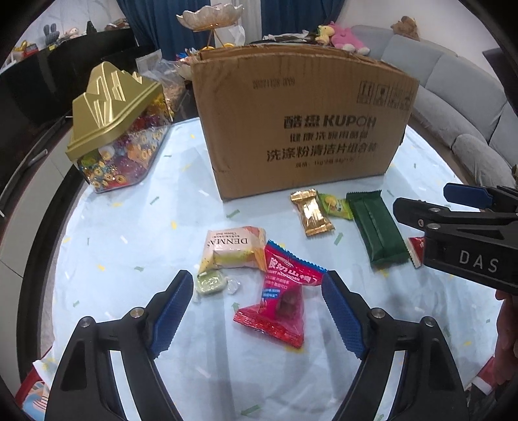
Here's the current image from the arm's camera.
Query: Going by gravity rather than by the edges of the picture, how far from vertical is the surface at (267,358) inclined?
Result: roughly 90°
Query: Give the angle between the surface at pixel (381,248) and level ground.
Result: roughly 5°
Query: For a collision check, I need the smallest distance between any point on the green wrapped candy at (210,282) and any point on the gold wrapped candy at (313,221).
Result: roughly 8.8 centimetres
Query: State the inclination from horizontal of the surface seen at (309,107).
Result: roughly 89°
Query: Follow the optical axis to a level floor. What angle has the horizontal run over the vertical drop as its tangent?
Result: roughly 38°
